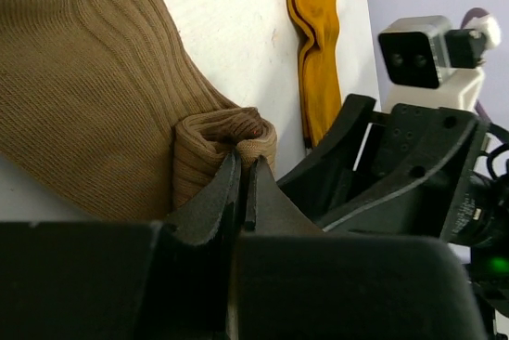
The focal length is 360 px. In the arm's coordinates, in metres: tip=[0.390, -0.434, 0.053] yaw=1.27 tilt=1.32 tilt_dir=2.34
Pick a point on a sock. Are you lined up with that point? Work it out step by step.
Sock: at (84, 82)
Where the gripper would land if lowered straight down: (185, 162)
Offset right in the picture ≈ -0.056 m
Offset up in the picture ≈ 0.025 m
Picture right, in the arm's axes = (cos(yaw), sin(yaw)) = (cos(1.27), sin(1.27)) = (0.296, 0.955)
Picture up, in the arm's axes = (-sin(yaw), cos(yaw)) = (-0.955, 0.296)
Move = offset right · picture right + offset up · picture up = -0.056 · (0.296, 0.955) + 0.025 · (-0.955, 0.296) = (-0.040, -0.046) m
Goal = tip + move = (0.390, -0.434) + (-0.040, -0.046) = (0.350, -0.480) m
Distance to move = √((-0.040)² + (-0.046)²) = 0.061 m
Lined up (within 0.02 m)? 0.061 ≥ 0.02, so no
